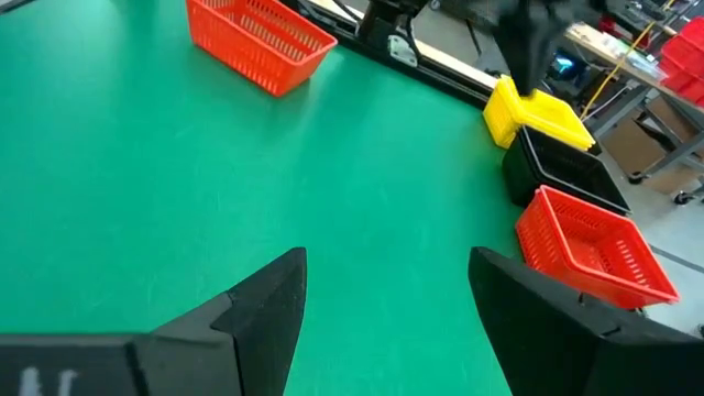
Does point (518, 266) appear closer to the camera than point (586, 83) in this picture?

yes

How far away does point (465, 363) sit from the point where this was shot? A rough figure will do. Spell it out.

two hundred ninety millimetres

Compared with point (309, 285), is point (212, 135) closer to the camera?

no

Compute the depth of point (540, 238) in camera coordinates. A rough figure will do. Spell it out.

three hundred eighty-three millimetres

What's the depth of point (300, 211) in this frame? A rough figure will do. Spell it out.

three hundred nineteen millimetres

